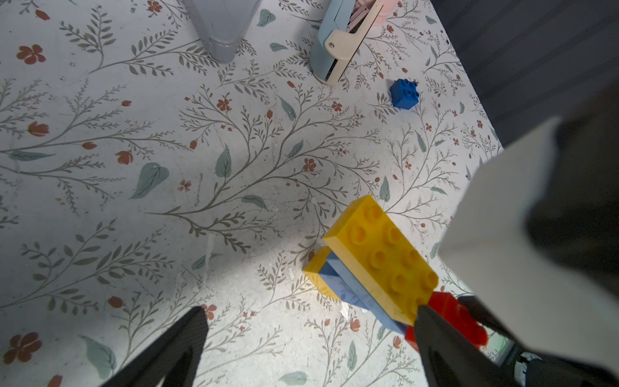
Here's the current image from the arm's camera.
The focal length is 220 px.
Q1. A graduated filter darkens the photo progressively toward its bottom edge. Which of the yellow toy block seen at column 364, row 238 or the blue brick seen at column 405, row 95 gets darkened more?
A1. The yellow toy block.

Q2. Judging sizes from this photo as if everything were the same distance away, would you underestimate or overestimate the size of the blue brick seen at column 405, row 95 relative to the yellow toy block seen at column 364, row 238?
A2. Underestimate.

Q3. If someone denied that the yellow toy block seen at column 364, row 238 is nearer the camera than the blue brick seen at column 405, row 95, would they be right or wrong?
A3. Wrong.

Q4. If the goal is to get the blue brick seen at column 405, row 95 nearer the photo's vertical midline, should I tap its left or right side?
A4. Right.

